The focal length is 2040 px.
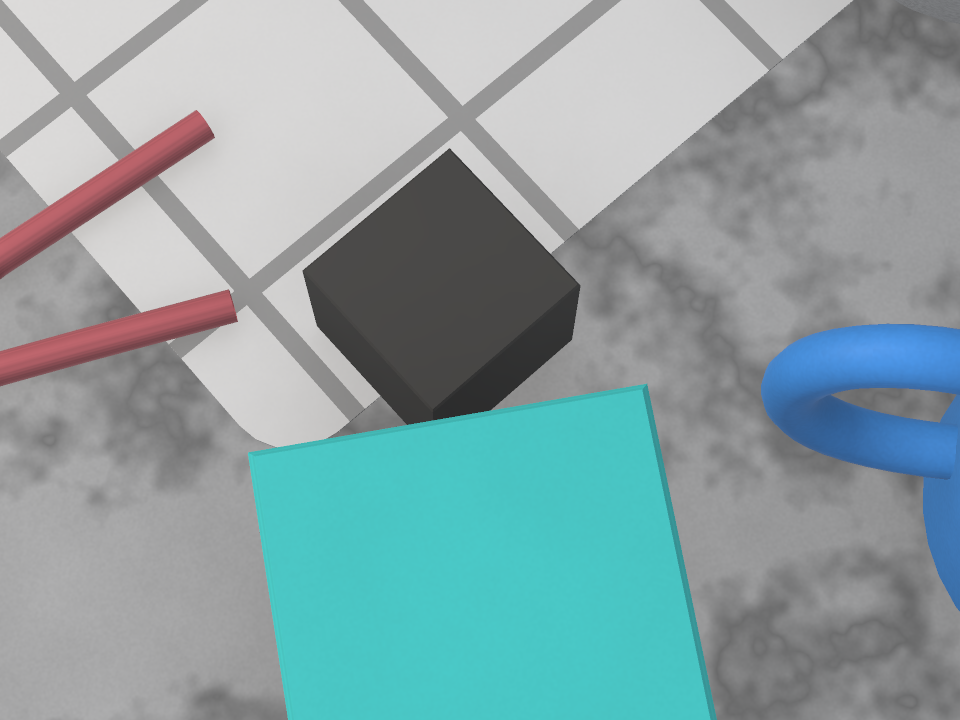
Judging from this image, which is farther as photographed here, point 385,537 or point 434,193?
point 434,193

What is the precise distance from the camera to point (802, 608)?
14.67 inches

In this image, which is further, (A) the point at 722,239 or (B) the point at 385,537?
(A) the point at 722,239

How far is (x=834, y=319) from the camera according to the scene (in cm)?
38.8

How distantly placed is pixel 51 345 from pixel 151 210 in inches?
1.33

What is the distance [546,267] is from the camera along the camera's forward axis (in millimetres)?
354

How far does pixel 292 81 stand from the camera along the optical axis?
1.313 feet

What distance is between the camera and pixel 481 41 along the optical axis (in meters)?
0.40

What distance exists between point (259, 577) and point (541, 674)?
0.277 feet

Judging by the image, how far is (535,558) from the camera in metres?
0.31

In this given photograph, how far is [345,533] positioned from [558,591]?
34 mm

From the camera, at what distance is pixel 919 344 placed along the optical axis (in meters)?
0.30

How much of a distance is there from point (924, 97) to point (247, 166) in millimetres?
133

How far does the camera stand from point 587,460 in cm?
31.5

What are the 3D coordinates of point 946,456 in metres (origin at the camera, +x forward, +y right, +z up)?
(0.353, 0.081, -0.017)

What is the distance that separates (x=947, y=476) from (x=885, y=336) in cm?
5.8

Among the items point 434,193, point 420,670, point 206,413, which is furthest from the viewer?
point 206,413

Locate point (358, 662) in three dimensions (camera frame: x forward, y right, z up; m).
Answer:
(0.307, -0.018, -0.046)

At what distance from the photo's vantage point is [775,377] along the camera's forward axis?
326 millimetres

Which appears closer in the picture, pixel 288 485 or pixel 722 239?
pixel 288 485

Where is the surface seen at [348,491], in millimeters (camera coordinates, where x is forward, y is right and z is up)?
(314, -20, -20)

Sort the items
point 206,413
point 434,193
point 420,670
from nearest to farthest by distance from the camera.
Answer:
point 420,670 → point 434,193 → point 206,413

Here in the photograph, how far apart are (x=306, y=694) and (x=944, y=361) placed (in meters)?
0.11
